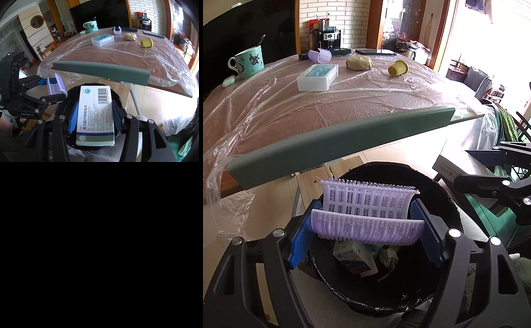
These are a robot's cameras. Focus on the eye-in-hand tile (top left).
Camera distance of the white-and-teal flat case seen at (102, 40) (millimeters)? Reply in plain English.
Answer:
The white-and-teal flat case seen at (102, 40) sits 248 millimeters from the camera.
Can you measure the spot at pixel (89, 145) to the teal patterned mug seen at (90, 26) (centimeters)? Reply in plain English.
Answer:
The Euclidean distance from the spot at pixel (89, 145) to the teal patterned mug seen at (90, 26) measures 57.4 centimeters.
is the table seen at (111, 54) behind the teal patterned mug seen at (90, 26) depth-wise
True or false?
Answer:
False.
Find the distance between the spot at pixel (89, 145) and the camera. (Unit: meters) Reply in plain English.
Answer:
From the lens, the spot at pixel (89, 145) is about 0.074 meters away.
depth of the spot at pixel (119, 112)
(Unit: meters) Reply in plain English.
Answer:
The spot at pixel (119, 112) lies at roughly 0.085 meters from the camera.
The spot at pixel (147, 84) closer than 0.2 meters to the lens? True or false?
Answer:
True.
